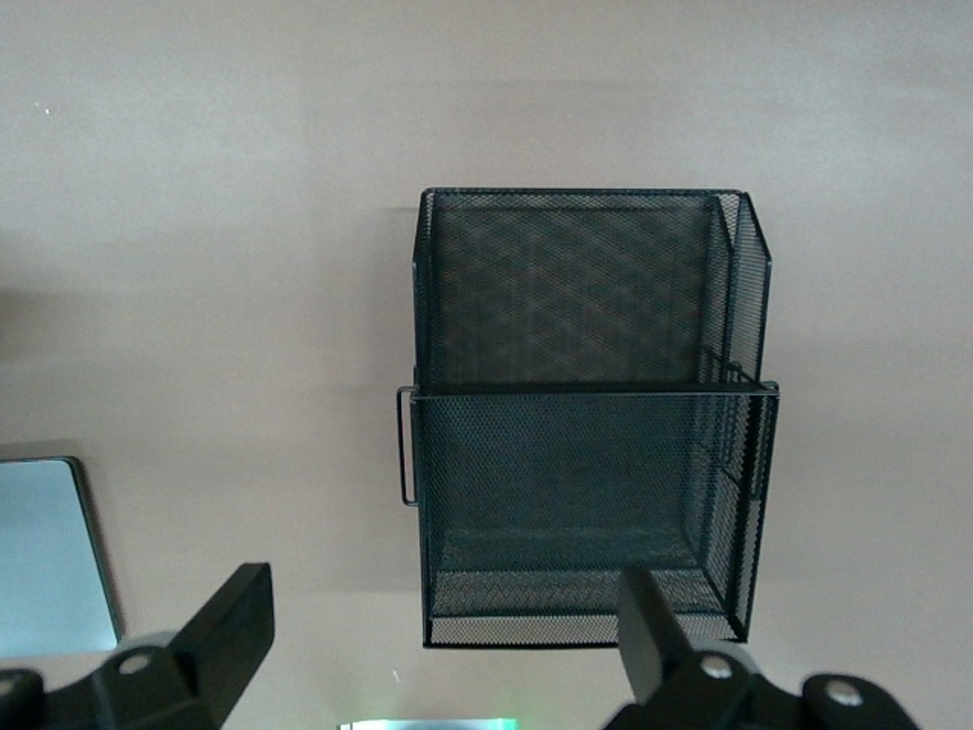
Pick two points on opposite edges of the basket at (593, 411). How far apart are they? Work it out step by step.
Real size: about 36.5 cm
Edges: (587, 646), (590, 191)
Size in the image = sqrt((590 - 587)^2 + (646 - 191)^2) = 455 px
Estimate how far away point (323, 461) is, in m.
0.562
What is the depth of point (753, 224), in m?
0.416
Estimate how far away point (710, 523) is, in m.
0.498
